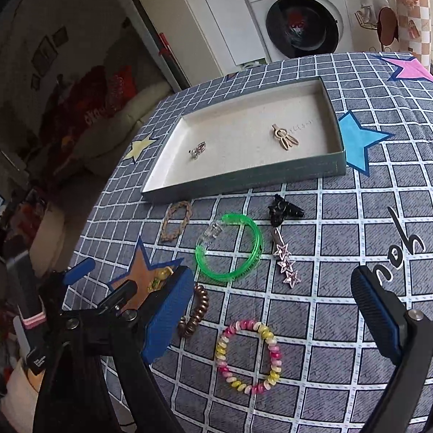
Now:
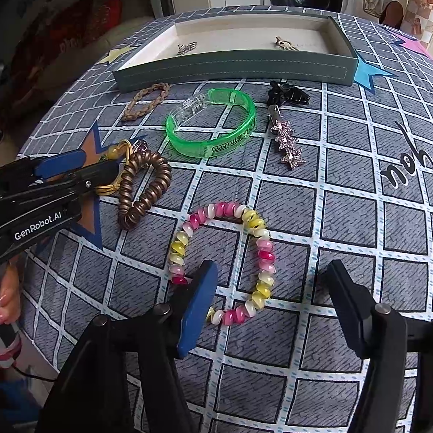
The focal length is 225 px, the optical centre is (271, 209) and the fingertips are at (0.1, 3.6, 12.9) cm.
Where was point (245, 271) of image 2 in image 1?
[264, 362]
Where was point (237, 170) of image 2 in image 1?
[253, 292]
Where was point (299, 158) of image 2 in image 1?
[296, 278]
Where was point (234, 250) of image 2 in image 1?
[256, 349]
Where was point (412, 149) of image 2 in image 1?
[401, 237]
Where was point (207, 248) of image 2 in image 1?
[239, 348]
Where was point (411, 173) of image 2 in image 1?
[397, 267]
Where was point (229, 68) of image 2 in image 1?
[236, 184]
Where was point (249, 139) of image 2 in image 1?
[260, 262]
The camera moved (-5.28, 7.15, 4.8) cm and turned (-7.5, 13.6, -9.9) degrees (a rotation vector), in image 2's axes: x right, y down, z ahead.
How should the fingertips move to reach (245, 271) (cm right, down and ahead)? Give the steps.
Match in image 1: (264, 362)
Lens distortion: too large to triangulate
Depth by eye ≈ 12.4 cm
Right of the camera ≈ -1.4 cm
Down from the camera ≈ 3.6 cm
From the fingertips = (right, down, depth) − fingertips = (-1.4, 3.6, 12.4) − (0.1, 3.6, 12.9) = (-1.5, 0.0, -0.5) cm
Is that point where the fingertips would close? yes
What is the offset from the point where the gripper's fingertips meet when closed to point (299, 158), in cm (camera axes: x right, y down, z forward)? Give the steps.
Match in image 1: (296, 278)
Lens distortion: small
With the camera's turn undone = (296, 278) rotated by (7.5, -13.6, 9.9) degrees = (233, 246)
Parallax in y = 246 − 158 = 88 px
Pixels from centre = 246 − 209 = 37 px
Depth = (focal length × move down − pixels from centre × move ahead) ÷ parallax = (225 × 7.15 − 37 × 4.8) ÷ 88 = (1608.75 − 177.6) ÷ 88 = 1431.15 ÷ 88 = 16.3 cm
Right of the camera = (x − centre x) × depth ÷ focal length = (299 − 271) × 16.3 ÷ 225 = 2.0 cm
Down from the camera = (y − centre y) × depth ÷ focal length = (158 − 209) × 16.3 ÷ 225 = -3.7 cm
From the fingertips = (right, down, depth) − fingertips = (2.0, -3.7, 16.3) − (0.1, 3.6, 12.9) = (1.9, -7.3, 3.4) cm
Is that point where the fingertips would close? no
